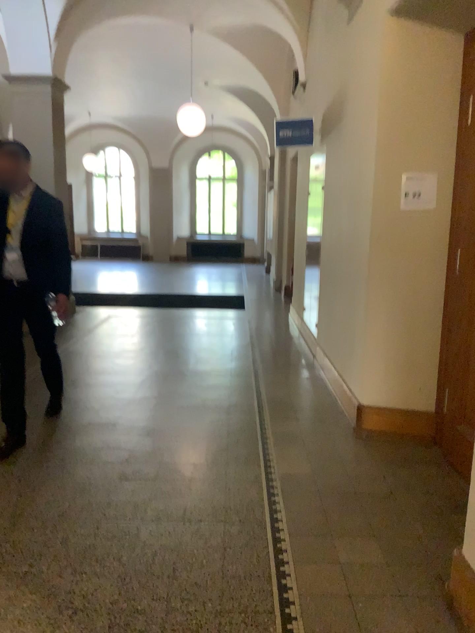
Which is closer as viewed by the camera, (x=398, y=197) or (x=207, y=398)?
(x=398, y=197)

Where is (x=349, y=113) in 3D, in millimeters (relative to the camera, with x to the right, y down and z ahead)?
(847, -1478, 3988)

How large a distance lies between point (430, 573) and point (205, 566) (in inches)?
36.7

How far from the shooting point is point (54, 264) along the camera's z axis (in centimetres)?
337

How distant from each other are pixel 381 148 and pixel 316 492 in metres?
2.12

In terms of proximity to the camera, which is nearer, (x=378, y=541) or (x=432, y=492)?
(x=378, y=541)

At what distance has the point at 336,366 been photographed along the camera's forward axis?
4648mm

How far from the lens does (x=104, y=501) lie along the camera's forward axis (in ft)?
8.86

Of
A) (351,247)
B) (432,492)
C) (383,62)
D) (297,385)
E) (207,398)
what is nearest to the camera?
(432,492)

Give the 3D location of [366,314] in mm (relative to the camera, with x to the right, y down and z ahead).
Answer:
(882, 31, 3596)

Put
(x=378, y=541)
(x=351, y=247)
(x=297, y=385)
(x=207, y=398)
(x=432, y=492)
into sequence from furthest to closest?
(x=297, y=385) > (x=207, y=398) > (x=351, y=247) > (x=432, y=492) > (x=378, y=541)

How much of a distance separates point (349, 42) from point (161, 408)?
3.13 metres

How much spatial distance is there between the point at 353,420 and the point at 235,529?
4.84 feet

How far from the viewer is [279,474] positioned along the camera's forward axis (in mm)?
3018

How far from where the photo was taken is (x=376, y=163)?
3.39 m

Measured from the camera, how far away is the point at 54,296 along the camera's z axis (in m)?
3.33

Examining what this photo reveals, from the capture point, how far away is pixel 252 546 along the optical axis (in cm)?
234

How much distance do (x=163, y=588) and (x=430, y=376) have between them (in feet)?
7.24

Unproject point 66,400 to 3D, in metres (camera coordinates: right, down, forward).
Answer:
(-1.32, 0.71, 4.10)

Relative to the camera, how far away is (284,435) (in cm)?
358

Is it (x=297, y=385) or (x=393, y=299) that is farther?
(x=297, y=385)

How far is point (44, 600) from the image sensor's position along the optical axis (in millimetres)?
1996

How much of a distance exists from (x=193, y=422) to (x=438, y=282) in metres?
1.92
